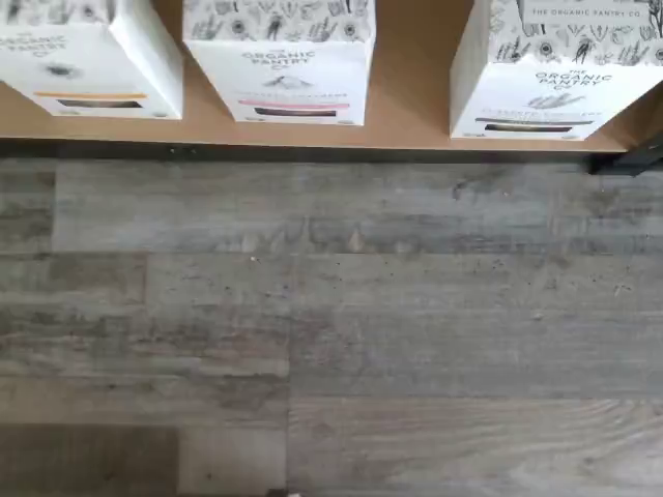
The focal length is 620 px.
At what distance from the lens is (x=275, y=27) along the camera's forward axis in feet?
1.318

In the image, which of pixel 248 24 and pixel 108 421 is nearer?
pixel 248 24

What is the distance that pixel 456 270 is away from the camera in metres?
0.638

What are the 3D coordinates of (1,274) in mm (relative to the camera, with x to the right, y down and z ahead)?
(-347, 15, 644)

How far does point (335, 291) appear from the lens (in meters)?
0.637

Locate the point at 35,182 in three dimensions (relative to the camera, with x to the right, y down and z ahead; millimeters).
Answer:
(-315, -80, 651)

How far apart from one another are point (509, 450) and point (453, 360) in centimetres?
10.2

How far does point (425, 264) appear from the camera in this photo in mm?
639

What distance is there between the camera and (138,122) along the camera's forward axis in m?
0.581

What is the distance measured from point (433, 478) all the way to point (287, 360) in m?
0.184

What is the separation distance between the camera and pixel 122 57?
1.476ft

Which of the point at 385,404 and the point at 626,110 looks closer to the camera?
the point at 626,110

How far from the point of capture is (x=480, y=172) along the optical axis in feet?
2.131

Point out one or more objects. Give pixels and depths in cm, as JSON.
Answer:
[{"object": "pink-strip carton", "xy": [281, 57], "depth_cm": 42.3}, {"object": "orange-strip carton", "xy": [79, 51], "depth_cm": 44.1}]

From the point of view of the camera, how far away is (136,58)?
45.7cm

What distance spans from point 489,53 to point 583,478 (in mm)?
432

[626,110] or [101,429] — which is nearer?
[626,110]

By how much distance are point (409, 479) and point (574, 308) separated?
238 mm
